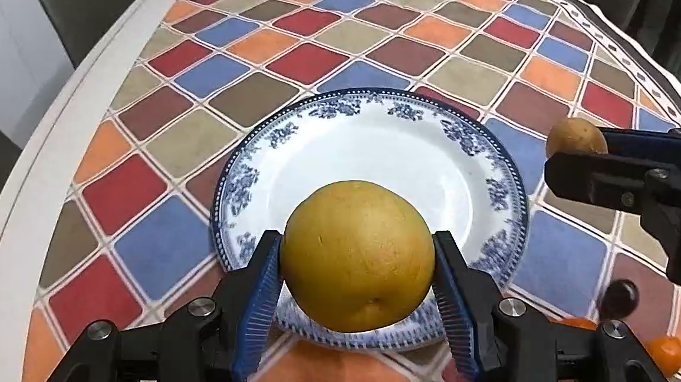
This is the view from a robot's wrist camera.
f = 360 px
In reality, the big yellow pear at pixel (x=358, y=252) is 4.5 cm wide.
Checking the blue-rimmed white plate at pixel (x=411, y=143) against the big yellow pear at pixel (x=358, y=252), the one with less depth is the big yellow pear.
